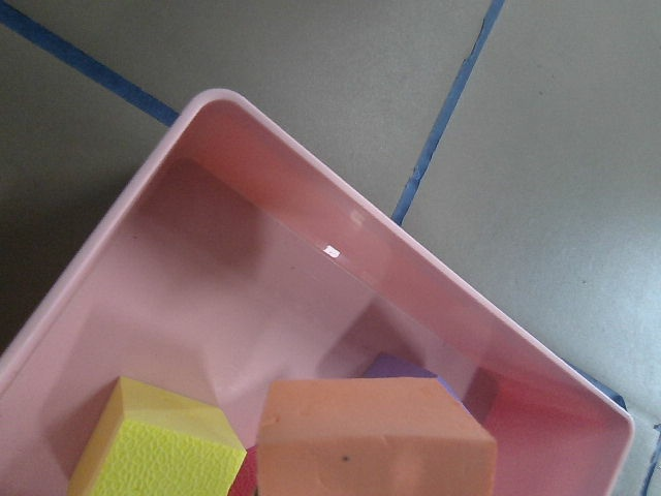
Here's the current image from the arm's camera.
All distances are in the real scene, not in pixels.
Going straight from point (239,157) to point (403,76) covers 6.3 inches.
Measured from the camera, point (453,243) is 14.4 inches away.
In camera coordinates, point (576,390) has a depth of 12.0 inches.
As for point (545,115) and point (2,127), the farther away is point (545,115).
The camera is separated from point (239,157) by 9.4 inches.
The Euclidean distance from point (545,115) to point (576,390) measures 8.9 inches.
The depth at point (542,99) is 15.7 inches.
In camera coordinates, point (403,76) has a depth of 13.4 inches.
